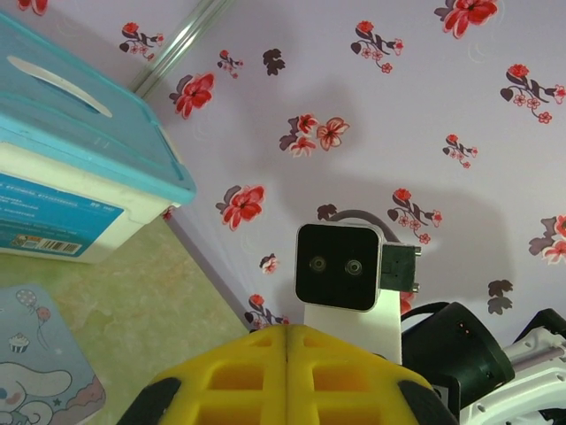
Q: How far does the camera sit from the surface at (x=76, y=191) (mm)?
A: 371 mm
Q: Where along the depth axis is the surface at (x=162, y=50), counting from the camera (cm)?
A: 76.9 cm
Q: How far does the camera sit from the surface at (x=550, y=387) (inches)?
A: 12.1 in
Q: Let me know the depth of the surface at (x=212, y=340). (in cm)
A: 57.8 cm
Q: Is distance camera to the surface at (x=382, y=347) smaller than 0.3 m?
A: yes
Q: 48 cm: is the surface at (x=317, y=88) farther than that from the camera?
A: yes
